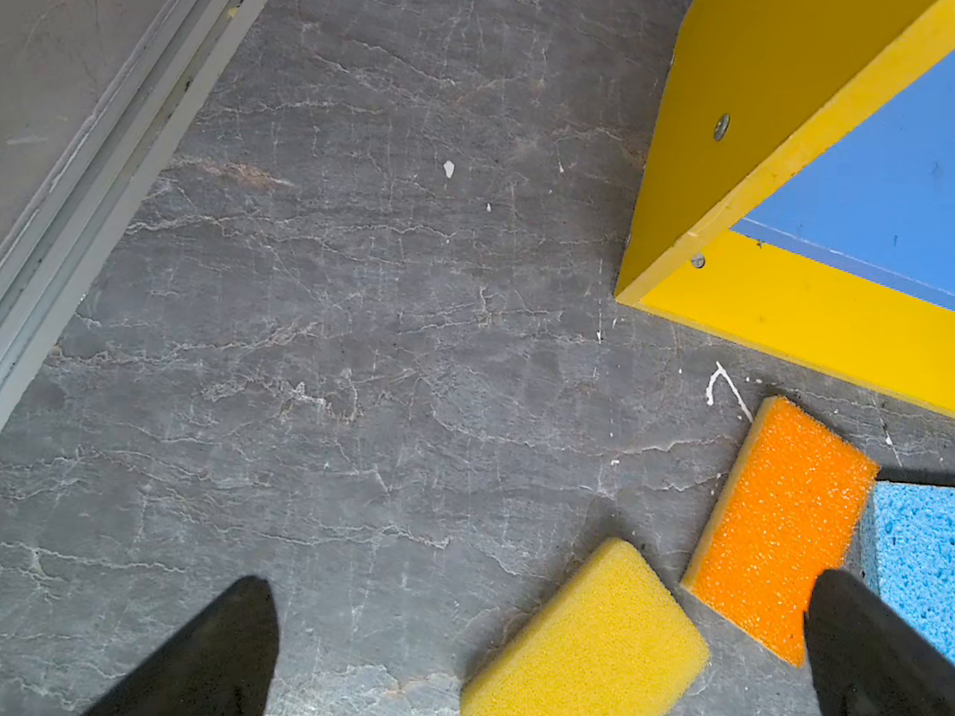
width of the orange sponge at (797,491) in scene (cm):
8
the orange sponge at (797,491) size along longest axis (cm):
11
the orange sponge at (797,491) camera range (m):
0.33
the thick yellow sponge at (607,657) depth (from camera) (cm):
29
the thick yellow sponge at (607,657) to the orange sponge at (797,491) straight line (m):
0.13
